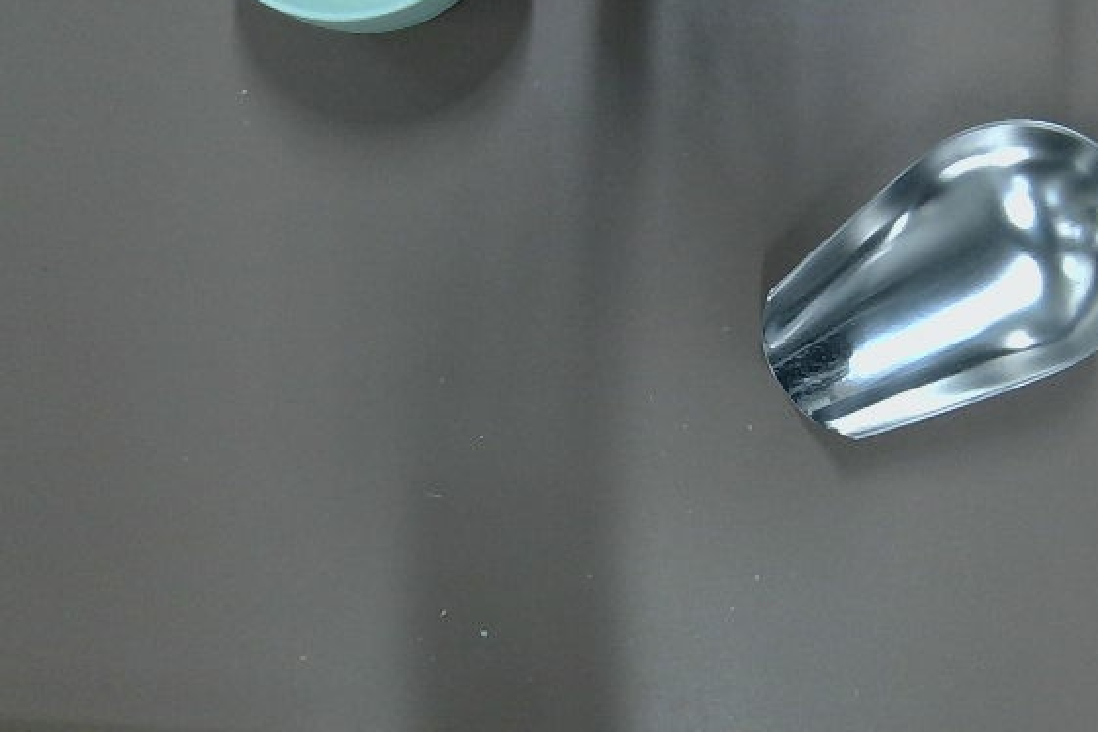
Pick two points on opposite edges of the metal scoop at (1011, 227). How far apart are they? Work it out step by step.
True span ≈ 10.1 cm
Endpoints: (975, 128), (1063, 371)
Span in the image = √((1063 − 975)² + (371 − 128)²) = 258 px
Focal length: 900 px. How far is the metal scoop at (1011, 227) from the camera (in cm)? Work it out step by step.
Distance from the camera = focal length × true span / span in the image = 900 × 10.1 / 258 = 35.2 cm
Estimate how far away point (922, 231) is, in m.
0.359
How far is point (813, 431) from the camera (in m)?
0.383
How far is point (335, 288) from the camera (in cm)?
40.0
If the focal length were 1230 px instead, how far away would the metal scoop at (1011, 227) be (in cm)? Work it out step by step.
Distance from the camera = focal length × true span / span in the image = 1230 × 10.1 / 258 = 48.2 cm
